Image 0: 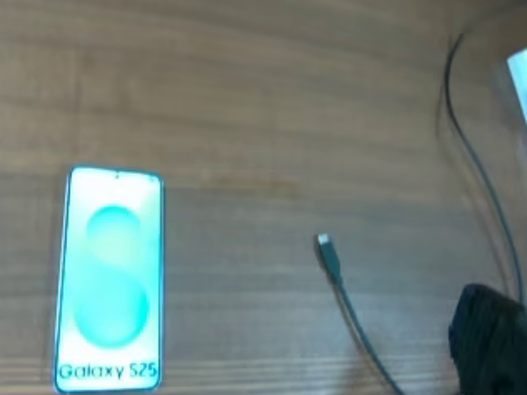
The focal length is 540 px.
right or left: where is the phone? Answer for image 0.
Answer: Left
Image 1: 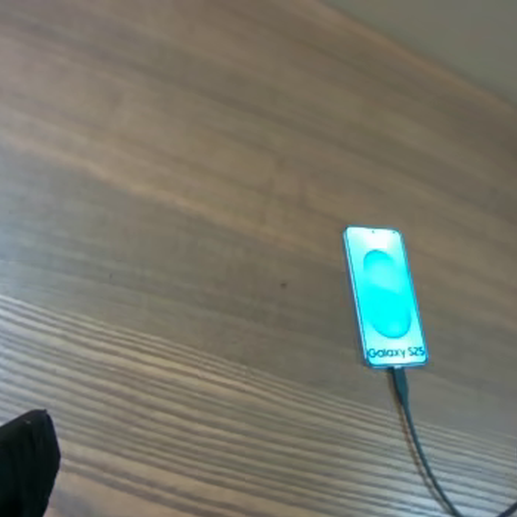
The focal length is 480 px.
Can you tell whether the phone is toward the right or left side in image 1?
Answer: Right
